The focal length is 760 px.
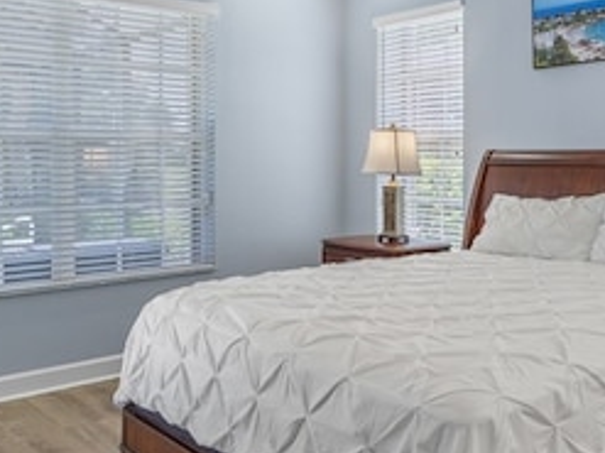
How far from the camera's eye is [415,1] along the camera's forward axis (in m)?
4.90

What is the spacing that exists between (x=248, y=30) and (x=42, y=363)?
235cm

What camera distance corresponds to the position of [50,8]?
445 centimetres

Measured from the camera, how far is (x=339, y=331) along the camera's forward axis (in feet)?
7.36

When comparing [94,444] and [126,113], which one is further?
[126,113]

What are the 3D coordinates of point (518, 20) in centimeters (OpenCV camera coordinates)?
(125, -120, 421)

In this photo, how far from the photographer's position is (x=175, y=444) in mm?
2774

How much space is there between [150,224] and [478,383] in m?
3.42

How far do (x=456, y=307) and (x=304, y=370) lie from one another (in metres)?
0.66

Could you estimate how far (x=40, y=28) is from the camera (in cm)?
443

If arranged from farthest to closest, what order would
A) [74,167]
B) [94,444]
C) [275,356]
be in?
1. [74,167]
2. [94,444]
3. [275,356]

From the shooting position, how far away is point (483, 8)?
4.42 meters

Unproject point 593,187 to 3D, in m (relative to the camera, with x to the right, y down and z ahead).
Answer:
(1.49, -0.19, 3.69)

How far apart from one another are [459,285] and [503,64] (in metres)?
1.95

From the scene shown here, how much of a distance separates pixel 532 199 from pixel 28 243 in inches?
108

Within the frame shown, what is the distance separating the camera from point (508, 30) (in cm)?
428

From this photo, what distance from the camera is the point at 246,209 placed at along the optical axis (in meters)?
5.23

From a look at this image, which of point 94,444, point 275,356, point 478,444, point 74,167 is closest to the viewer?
point 478,444

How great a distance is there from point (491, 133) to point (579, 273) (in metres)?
1.58

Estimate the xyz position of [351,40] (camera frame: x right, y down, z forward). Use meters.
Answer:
(0.37, -1.37, 5.52)

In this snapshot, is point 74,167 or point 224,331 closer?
point 224,331

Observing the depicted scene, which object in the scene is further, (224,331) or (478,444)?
(224,331)

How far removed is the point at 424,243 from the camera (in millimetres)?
4705
